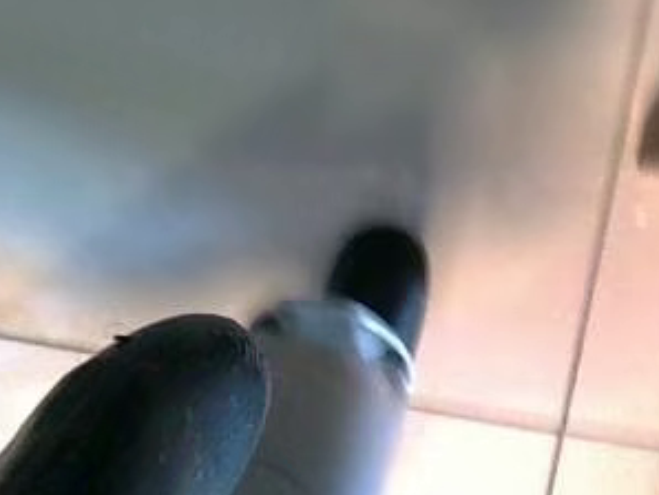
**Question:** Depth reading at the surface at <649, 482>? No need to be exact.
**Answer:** 24 in

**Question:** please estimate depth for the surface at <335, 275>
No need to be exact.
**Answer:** 23 in

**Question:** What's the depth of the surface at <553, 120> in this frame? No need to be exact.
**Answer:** 23 in

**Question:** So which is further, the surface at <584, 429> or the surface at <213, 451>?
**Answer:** the surface at <584, 429>

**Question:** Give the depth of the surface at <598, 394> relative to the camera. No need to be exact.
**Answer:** 23 in

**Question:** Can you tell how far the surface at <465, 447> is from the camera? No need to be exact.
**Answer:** 24 in

